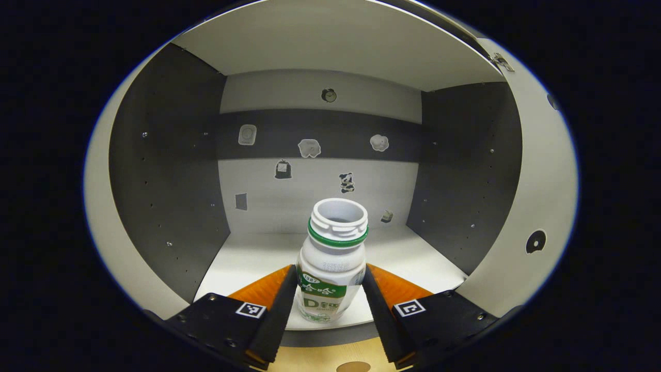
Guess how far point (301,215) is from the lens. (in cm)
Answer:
37.6 cm.
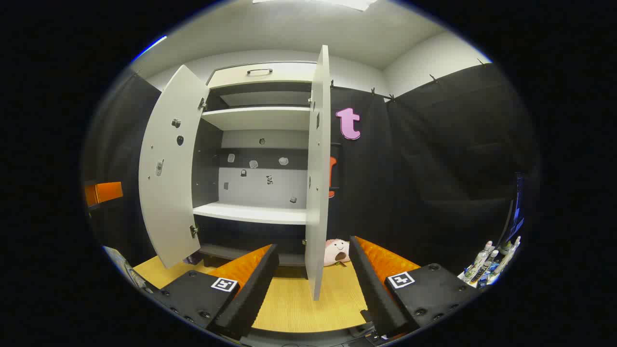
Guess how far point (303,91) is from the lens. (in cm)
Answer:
69.2 cm.
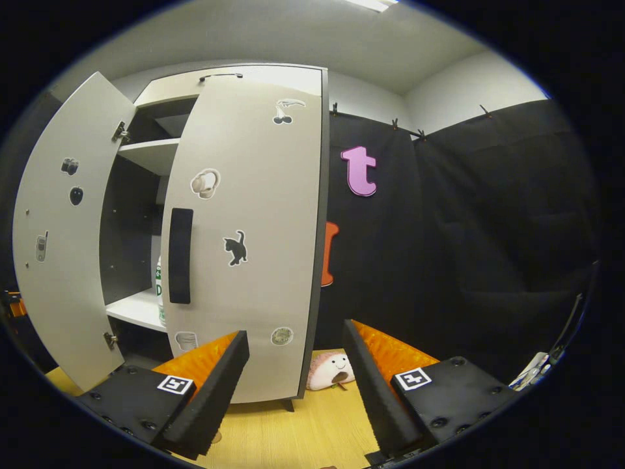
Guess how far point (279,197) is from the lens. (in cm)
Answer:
35.9 cm.
